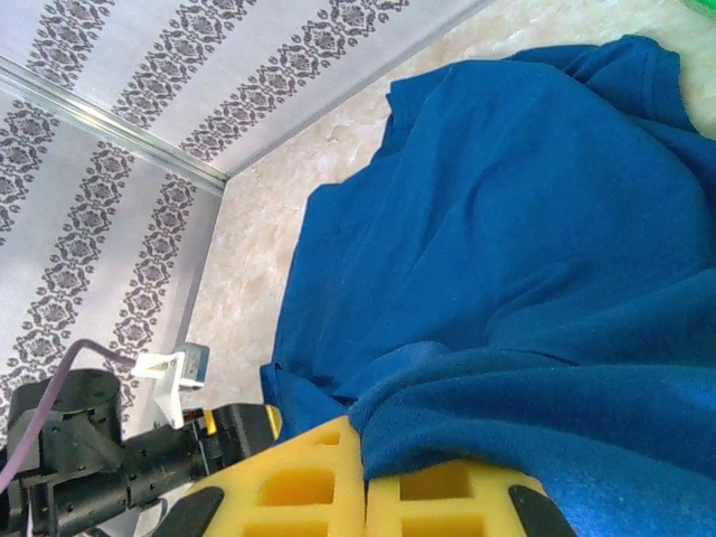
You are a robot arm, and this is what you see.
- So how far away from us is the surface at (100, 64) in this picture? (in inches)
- 28.2 inches
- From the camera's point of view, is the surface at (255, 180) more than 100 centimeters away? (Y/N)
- N
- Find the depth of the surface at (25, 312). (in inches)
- 27.9 inches
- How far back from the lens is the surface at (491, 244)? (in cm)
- 33.6 centimeters
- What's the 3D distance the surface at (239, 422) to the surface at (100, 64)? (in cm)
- 65.8 centimeters
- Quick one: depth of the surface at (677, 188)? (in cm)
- 25.3 centimeters
